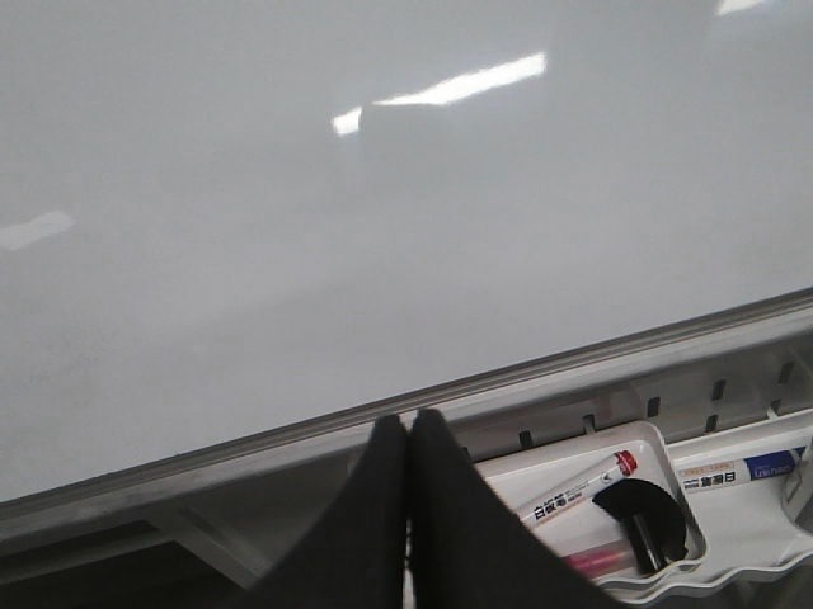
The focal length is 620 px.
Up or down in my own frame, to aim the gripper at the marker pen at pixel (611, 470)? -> down
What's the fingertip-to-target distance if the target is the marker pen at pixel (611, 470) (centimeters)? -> 31.6 cm
